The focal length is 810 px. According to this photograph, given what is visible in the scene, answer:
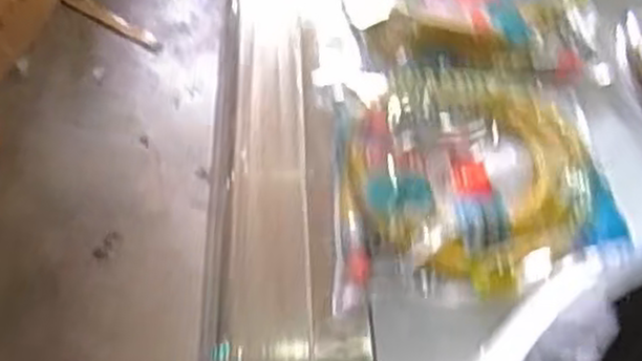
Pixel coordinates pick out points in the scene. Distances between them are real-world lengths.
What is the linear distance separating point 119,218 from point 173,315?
0.870 ft

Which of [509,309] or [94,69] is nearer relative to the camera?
[509,309]

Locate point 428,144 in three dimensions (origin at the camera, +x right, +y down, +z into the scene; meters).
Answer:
(0.097, -0.033, 0.738)

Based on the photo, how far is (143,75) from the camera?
2106mm

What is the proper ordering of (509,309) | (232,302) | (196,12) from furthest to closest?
(196,12) → (232,302) → (509,309)

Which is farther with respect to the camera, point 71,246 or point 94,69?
point 94,69

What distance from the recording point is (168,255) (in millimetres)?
1639

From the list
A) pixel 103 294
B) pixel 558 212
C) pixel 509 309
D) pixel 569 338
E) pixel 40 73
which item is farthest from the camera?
pixel 40 73

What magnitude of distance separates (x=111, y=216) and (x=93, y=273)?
130 millimetres

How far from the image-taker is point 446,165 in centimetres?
72.4

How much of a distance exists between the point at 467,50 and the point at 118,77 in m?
1.424

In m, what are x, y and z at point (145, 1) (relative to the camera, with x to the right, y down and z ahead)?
(-0.511, -0.521, 2.345)

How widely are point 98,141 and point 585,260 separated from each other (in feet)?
4.930

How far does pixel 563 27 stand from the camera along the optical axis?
893mm

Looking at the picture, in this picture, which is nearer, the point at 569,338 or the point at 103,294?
the point at 569,338

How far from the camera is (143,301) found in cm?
160.6

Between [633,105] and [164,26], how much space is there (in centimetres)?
170.3

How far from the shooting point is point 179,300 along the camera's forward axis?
5.184 feet

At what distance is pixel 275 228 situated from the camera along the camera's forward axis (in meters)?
1.287

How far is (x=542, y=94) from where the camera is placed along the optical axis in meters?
0.829

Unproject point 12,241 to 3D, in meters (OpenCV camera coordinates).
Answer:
(-0.659, 0.131, 1.721)

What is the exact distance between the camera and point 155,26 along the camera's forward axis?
232.0 cm

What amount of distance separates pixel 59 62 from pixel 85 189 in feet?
1.513
